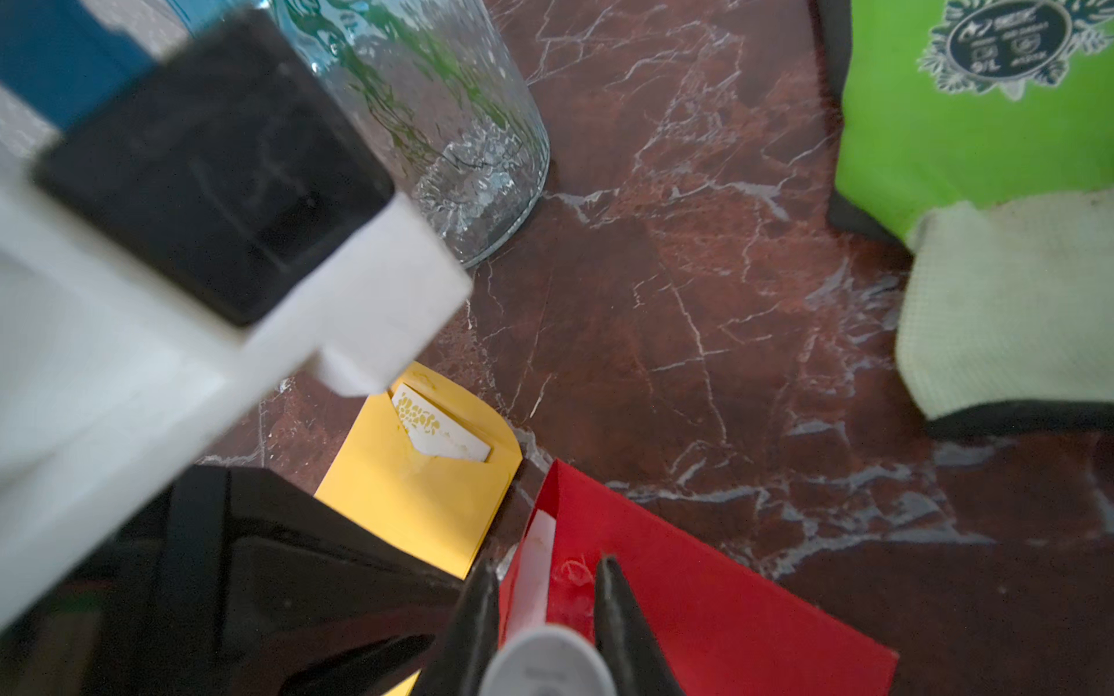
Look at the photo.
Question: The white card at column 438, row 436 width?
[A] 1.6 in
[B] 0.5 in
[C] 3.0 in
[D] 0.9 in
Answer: [D]

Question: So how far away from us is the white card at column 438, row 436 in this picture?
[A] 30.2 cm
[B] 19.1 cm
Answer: [B]

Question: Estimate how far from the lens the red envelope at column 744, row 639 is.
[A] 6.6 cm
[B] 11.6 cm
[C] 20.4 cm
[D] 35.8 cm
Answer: [B]

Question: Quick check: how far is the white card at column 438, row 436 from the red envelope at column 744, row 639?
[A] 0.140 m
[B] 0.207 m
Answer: [A]

